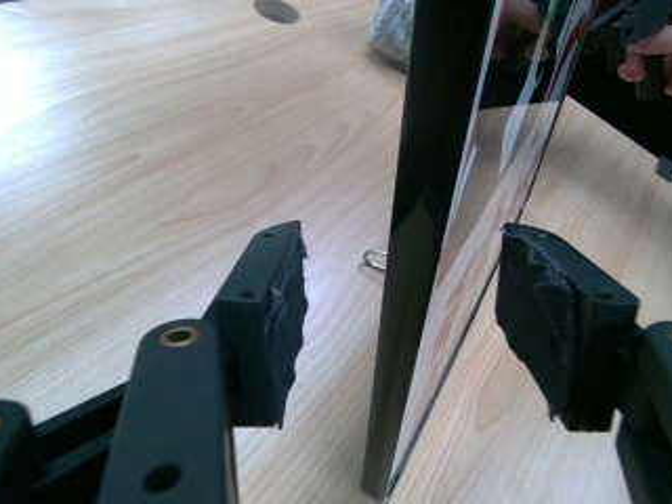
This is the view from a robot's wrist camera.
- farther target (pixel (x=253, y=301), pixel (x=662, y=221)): pixel (x=662, y=221)
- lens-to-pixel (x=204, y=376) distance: 0.064 metres
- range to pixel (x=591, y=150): 0.508 metres
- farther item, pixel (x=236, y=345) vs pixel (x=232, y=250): pixel (x=232, y=250)
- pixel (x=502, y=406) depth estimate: 0.281 metres
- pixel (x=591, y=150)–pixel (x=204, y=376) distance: 0.559 metres
